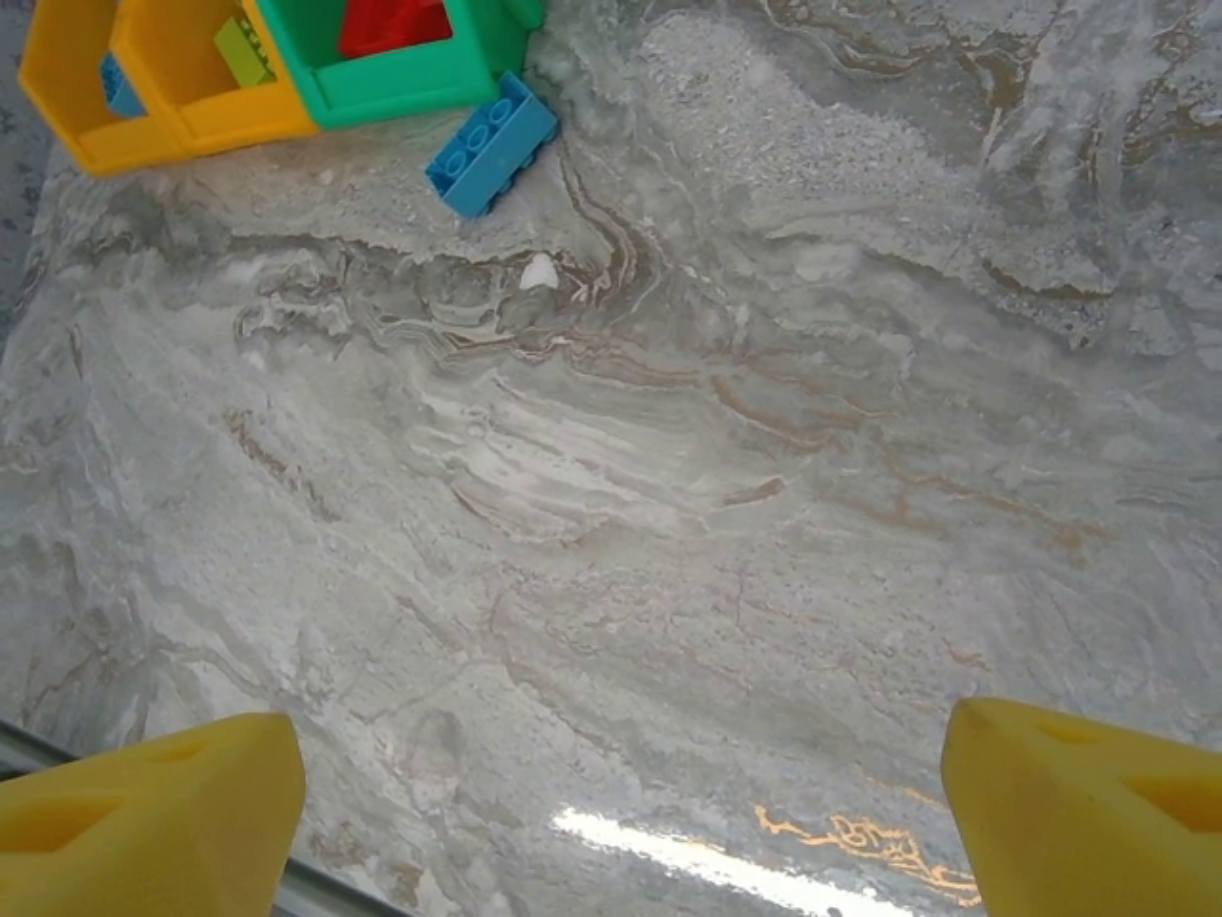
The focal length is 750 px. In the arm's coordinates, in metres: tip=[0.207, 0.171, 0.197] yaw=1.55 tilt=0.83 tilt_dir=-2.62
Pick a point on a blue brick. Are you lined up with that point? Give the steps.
Blue brick: pixel (499, 142)
Spot straight below the gripper: (889, 675)
Offset right in the image ≈ -0.140 m
Offset up in the image ≈ 0.234 m
Image right, in the arm's axes = (cos(yaw), sin(yaw)) = (cos(1.55), sin(1.55)) = (0.021, 1.000)
Image up, in the arm's axes = (-sin(yaw), cos(yaw)) = (-1.000, 0.021)
Move = offset right * image right + offset up * image up = -0.140 * (0.021, 1.000) + 0.234 * (-1.000, 0.021) = (-0.237, -0.135) m
New position = tip + move = (0.207, 0.171) + (-0.237, -0.135) = (-0.030, 0.036) m
Distance to move = sqrt((-0.237)^2 + (-0.135)^2) = 0.273 m
Lined up (within 0.02 m)? 0.273 >= 0.02, so no
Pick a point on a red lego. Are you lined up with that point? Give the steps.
Red lego: pixel (379, 27)
Spot straight below the gripper: (889, 675)
Offset right in the image ≈ -0.214 m
Offset up in the image ≈ 0.326 m
Image right, in the arm's axes = (cos(yaw), sin(yaw)) = (cos(1.55), sin(1.55)) = (0.021, 1.000)
Image up, in the arm's axes = (-sin(yaw), cos(yaw)) = (-1.000, 0.021)
Move = offset right * image right + offset up * image up = -0.214 * (0.021, 1.000) + 0.326 * (-1.000, 0.021) = (-0.330, -0.207) m
New position = tip + move = (0.207, 0.171) + (-0.330, -0.207) = (-0.123, -0.036) m
Distance to move = sqrt((-0.330)^2 + (-0.207)^2) = 0.390 m
Lined up (within 0.02 m)? 0.390 >= 0.02, so no
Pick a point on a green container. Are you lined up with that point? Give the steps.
Green container: pixel (455, 71)
Spot straight below the gripper: (889, 675)
Offset right in the image ≈ -0.157 m
Offset up in the image ≈ 0.271 m
Image right, in the arm's axes = (cos(yaw), sin(yaw)) = (cos(1.55), sin(1.55)) = (0.021, 1.000)
Image up, in the arm's axes = (-sin(yaw), cos(yaw)) = (-1.000, 0.021)
Move = offset right * image right + offset up * image up = -0.157 * (0.021, 1.000) + 0.271 * (-1.000, 0.021) = (-0.274, -0.151) m
New position = tip + move = (0.207, 0.171) + (-0.274, -0.151) = (-0.067, 0.020) m
Distance to move = sqrt((-0.274)^2 + (-0.151)^2) = 0.313 m
Lined up (within 0.02 m)? 0.313 >= 0.02, so no
